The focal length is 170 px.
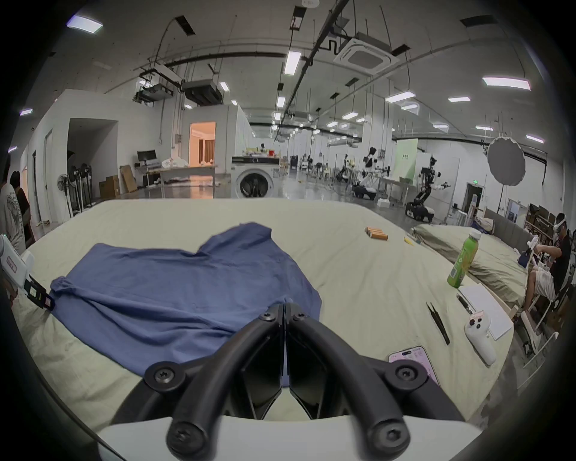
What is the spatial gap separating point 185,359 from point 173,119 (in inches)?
289.67

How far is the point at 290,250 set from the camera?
46.8cm

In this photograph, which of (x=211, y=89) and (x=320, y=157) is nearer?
(x=211, y=89)

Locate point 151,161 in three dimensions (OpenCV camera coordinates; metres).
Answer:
(-4.671, -2.369, 4.274)

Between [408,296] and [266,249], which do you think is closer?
[408,296]

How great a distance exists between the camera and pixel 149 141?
4234mm

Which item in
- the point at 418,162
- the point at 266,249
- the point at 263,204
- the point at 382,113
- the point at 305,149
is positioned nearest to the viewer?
the point at 266,249

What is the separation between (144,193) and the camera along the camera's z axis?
11.919ft

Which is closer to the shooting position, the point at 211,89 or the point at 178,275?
the point at 178,275

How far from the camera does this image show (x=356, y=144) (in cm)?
721.1

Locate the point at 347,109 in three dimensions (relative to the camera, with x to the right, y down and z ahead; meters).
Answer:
(2.989, -6.081, 6.817)

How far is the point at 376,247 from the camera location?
52.3cm

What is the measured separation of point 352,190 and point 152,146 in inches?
281.66

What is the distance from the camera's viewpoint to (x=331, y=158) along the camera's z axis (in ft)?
24.518

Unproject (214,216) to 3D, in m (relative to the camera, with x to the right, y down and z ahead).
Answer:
(-0.310, -0.061, 0.673)

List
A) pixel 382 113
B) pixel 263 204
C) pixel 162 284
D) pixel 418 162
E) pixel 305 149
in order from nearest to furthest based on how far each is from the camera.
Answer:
pixel 162 284 → pixel 263 204 → pixel 418 162 → pixel 382 113 → pixel 305 149

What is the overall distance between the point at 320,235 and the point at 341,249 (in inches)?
3.94

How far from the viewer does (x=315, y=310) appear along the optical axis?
273 mm

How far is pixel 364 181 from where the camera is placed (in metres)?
4.508

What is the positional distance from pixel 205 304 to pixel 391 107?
846.3 cm

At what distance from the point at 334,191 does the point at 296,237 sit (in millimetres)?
5071

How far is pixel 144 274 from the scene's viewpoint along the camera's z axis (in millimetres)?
291

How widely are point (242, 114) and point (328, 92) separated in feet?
15.422
